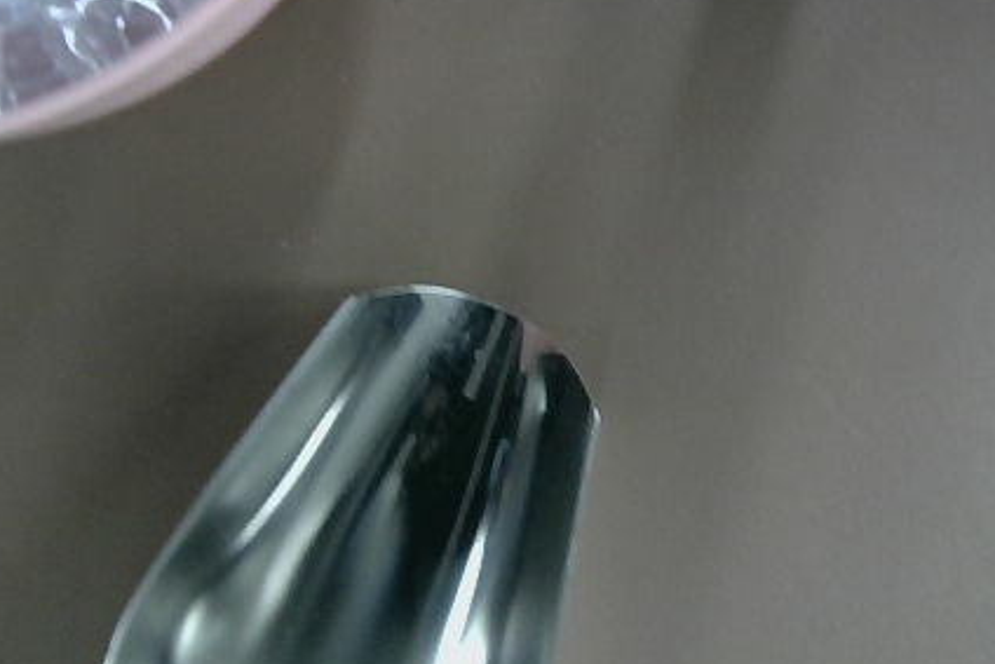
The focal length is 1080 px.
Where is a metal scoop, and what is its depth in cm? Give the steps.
Pixel: (336, 627)
Edge pixels: (183, 522), (559, 594)
Size in pixels = √((559 − 183)² + (594 − 522)²) = 383 px
Actual size ≈ 9.3 cm
Distance from the camera = focal length × actual size / size in pixels = 1080 × 9.3 / 383 = 26.2 cm
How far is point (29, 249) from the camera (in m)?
0.292
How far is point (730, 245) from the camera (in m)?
0.302
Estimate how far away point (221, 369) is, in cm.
29.3
